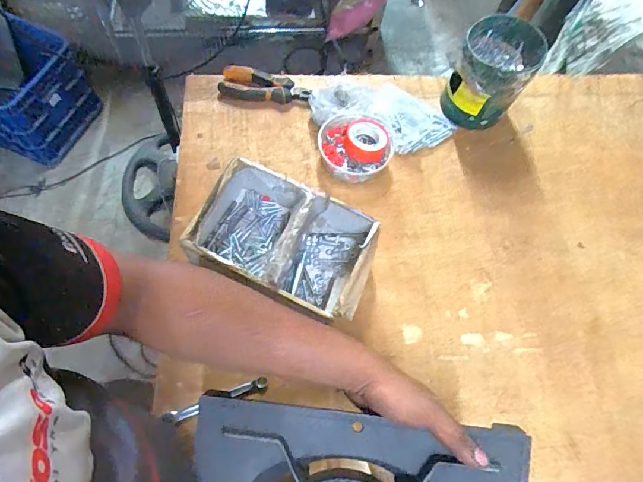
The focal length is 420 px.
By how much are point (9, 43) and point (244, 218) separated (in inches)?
54.82

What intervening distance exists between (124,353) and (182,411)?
9.9cm

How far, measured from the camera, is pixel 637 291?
2.049 feet

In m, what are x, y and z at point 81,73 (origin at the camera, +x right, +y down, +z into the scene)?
(-0.857, -0.595, 1.433)

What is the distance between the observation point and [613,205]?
688mm

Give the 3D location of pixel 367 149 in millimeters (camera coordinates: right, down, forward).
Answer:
(67, -139, 650)

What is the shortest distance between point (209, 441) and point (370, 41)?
5.777 feet

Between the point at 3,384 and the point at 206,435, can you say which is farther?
the point at 206,435

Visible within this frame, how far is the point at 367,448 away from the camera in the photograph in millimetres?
388

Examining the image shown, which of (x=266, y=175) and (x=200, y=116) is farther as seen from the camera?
(x=200, y=116)

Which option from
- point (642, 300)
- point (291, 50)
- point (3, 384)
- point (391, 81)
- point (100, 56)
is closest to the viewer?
point (3, 384)

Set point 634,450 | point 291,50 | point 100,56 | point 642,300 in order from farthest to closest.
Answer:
point 291,50, point 100,56, point 642,300, point 634,450

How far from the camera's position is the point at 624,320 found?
60.6 cm

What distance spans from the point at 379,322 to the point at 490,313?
0.152 meters

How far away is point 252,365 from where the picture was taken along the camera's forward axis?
1.311 feet

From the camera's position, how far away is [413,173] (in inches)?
26.51

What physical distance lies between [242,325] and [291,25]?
1556 mm

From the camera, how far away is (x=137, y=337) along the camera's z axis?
0.368m

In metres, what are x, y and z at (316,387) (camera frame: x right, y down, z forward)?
(-0.007, 0.184, 0.532)

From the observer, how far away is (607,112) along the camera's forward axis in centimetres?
74.9

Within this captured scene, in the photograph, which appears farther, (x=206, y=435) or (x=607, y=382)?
(x=607, y=382)

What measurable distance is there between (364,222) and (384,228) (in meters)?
0.063

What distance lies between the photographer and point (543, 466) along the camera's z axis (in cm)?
52.3
